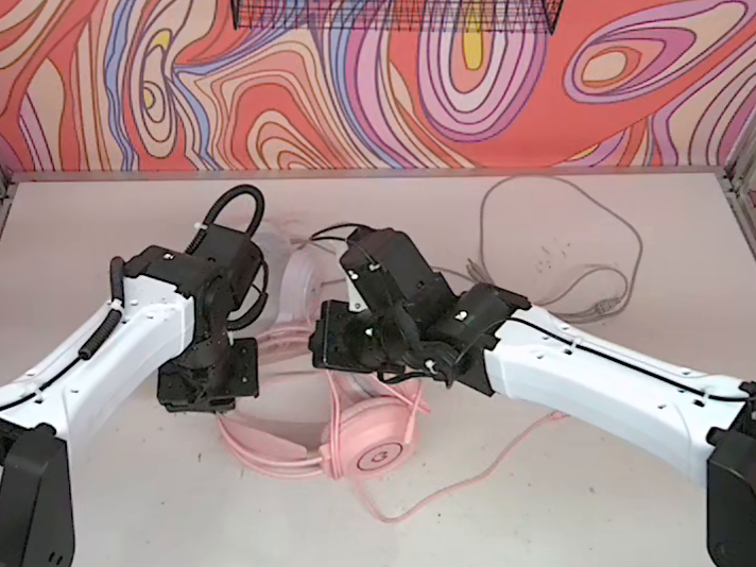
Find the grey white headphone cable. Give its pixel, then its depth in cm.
(639, 258), 114.1 cm
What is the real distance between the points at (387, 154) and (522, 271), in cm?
30.0
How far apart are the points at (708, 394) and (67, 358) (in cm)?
42.9
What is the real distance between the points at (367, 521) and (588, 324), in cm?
41.7
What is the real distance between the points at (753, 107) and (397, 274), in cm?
85.3
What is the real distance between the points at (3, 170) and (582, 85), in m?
0.919
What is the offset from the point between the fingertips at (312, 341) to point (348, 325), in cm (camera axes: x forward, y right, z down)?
-9.6, 3.8, -2.7
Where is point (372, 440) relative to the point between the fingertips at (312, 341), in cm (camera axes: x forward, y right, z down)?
-7.1, 6.3, 9.2
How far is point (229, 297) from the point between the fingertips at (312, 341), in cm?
19.9
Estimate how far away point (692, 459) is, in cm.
50.1
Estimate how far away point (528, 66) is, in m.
1.155
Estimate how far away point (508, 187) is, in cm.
124.1
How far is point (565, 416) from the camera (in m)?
0.960
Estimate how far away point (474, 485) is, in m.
0.912
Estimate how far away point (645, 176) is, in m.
1.291
